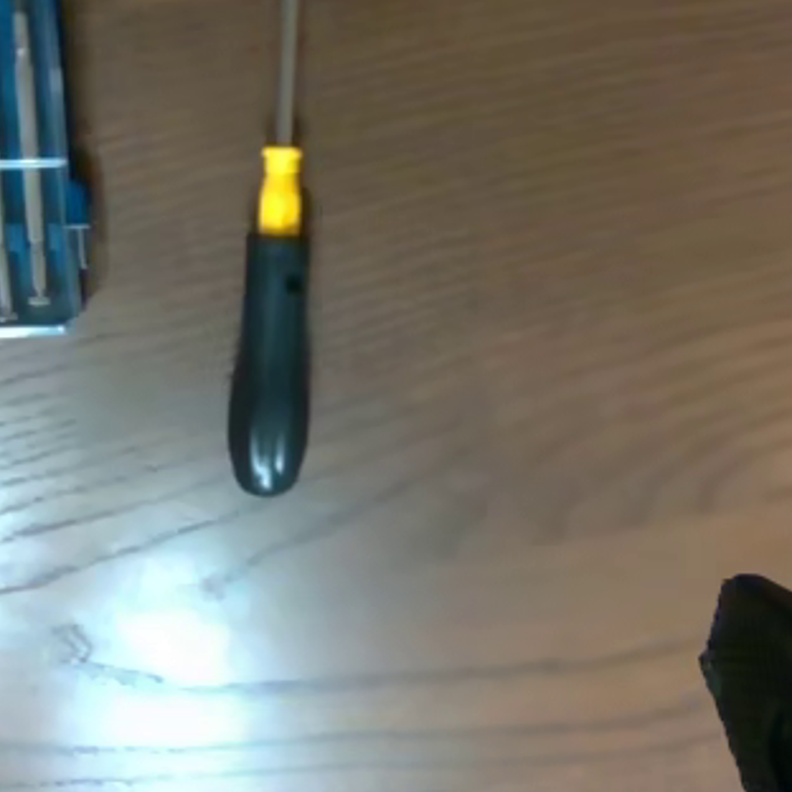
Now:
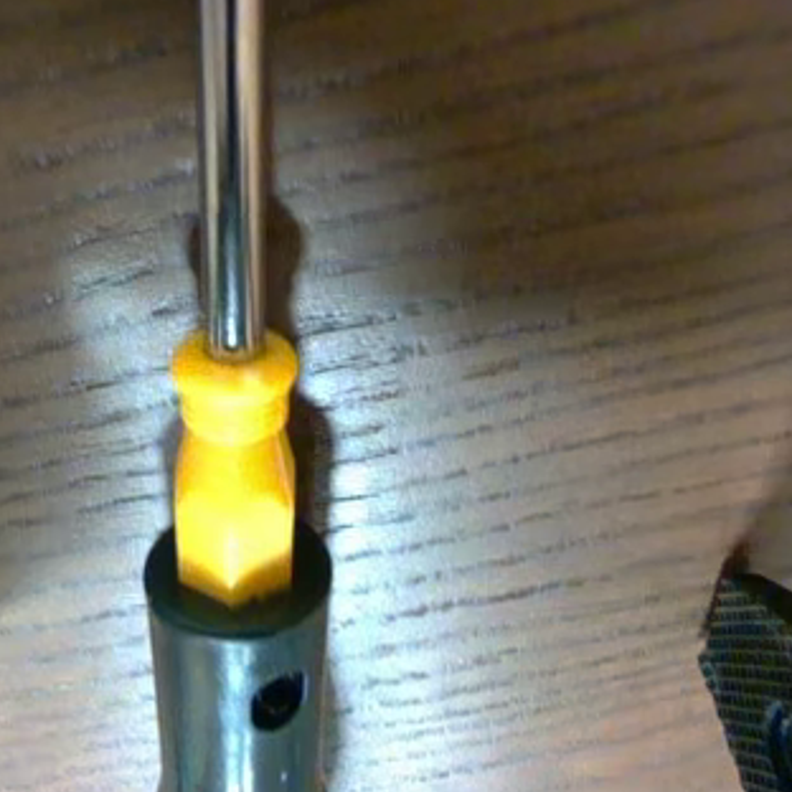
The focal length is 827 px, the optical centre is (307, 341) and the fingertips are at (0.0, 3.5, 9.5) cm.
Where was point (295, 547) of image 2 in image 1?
[301, 215]
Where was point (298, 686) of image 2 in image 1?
[301, 278]
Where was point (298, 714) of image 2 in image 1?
[301, 290]
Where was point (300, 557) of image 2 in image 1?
[304, 220]
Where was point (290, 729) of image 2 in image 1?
[298, 296]
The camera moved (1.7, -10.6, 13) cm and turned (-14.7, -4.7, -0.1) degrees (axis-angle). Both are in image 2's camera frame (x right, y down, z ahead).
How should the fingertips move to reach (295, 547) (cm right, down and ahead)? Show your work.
Same point in image 1: (301, 215)
Lens distortion: small
Without the rotation = (301, 215) rotated by (14.7, 4.7, 0.1) degrees = (372, -17)
Shift in y = -17 - 547 = -564 px
Pixels from centre = -17 - 341 = -358 px
Depth = (focal length * move down - pixels from centre * move ahead) / shift = (827 * (-10.6) - (-358) * 13) / (-564) = (-8766.2 - (-4654)) / (-564) = -4112.2 / (-564) = 7.3 cm
Right of the camera = (x - centre x) * depth / focal length = (295 - 307) * 7.3 / 827 = -0.1 cm
Down from the camera = (y - centre y) * depth / focal length = (547 - 341) * 7.3 / 827 = 1.8 cm
From the fingertips = (right, down, depth) - fingertips = (-0.1, 1.8, 7.3) - (0.0, 3.5, 9.5) = (-0.1, -1.7, -2.2) cm
Between the fingers? no
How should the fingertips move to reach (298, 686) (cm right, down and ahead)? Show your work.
Same point in image 1: (301, 278)
Lens distortion: small
Without the rotation = (301, 278) rotated by (14.7, 4.7, 0.1) degrees = (371, 55)
Shift in y = 55 - 686 = -631 px
Pixels from centre = 55 - 341 = -286 px
Depth = (focal length * move down - pixels from centre * move ahead) / shift = (827 * (-10.6) - (-286) * 13) / (-631) = (-8766.2 - (-3718)) / (-631) = -5048.2 / (-631) = 8.0 cm
Right of the camera = (x - centre x) * depth / focal length = (298 - 307) * 8.0 / 827 = -0.1 cm
Down from the camera = (y - centre y) * depth / focal length = (686 - 341) * 8.0 / 827 = 3.3 cm
From the fingertips = (right, down, depth) - fingertips = (-0.1, 3.3, 8.0) - (0.0, 3.5, 9.5) = (-0.1, -0.2, -1.5) cm
Between the fingers? yes
